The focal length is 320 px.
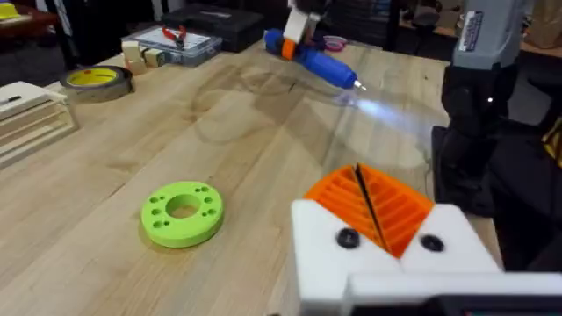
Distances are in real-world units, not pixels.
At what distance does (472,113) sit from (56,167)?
533 mm

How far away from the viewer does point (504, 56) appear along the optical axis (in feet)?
1.164

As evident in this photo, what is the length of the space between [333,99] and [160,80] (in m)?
0.352

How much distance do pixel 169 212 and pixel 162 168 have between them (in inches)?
3.70

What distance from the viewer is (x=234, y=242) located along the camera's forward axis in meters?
0.346

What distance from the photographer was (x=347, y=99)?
635 millimetres

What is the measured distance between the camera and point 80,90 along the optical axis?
54.9 cm

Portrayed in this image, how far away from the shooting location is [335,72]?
58.0cm

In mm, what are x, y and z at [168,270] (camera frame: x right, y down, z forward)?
(-108, 108, 314)

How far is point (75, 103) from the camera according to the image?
560 mm

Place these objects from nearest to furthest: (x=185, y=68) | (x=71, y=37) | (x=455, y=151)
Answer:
(x=455, y=151), (x=185, y=68), (x=71, y=37)

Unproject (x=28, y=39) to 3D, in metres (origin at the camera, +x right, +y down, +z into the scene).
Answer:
(-2.392, -1.161, 3.057)

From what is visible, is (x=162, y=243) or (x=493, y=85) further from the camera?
(x=493, y=85)

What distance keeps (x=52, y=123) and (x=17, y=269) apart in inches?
10.01

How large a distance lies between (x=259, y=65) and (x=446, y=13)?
1365 millimetres

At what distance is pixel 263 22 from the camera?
89.2cm

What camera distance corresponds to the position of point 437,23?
163.3 centimetres

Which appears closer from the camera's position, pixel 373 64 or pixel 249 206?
pixel 249 206

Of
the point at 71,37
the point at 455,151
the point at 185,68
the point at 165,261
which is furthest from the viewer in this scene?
the point at 71,37

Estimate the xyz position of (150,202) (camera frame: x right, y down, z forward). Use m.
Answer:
(-0.143, 0.046, 0.358)

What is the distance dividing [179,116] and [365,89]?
1.263 feet

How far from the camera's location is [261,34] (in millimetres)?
892

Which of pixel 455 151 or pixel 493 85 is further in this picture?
pixel 455 151
